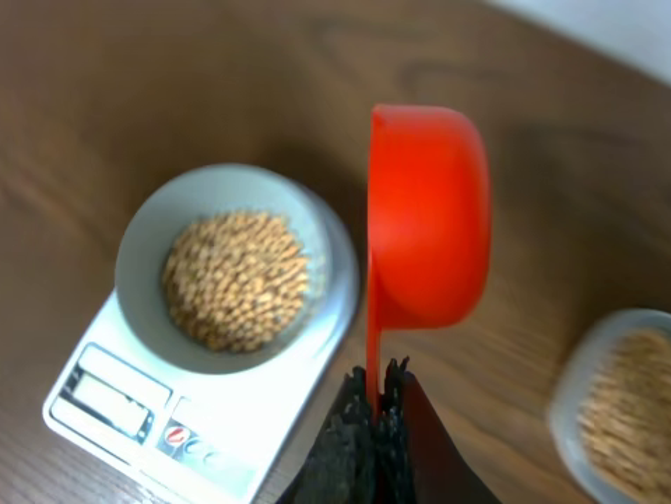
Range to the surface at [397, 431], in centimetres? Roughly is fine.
7 cm
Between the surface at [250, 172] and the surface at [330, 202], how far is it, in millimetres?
98 mm
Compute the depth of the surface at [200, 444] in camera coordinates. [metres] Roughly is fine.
0.30 m
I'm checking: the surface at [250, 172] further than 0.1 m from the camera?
yes
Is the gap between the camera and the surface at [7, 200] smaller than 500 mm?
yes
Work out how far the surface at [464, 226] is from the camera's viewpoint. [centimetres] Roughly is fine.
10 cm
